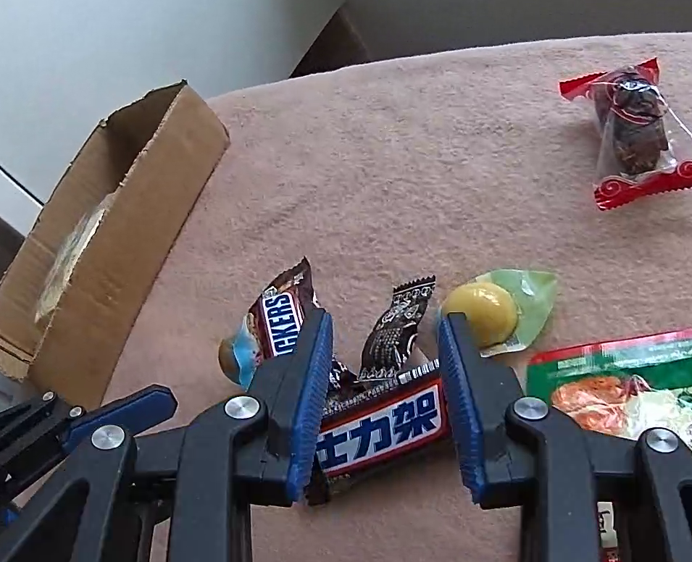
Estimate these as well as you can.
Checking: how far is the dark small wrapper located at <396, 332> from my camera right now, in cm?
17.8
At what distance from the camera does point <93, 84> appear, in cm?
41.2
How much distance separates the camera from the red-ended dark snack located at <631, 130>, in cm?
14.5
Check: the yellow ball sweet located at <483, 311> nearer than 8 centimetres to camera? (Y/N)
N.
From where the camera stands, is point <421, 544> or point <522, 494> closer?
point <522, 494>
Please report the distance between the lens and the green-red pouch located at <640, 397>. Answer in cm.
12.3
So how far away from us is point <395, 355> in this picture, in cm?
16.9
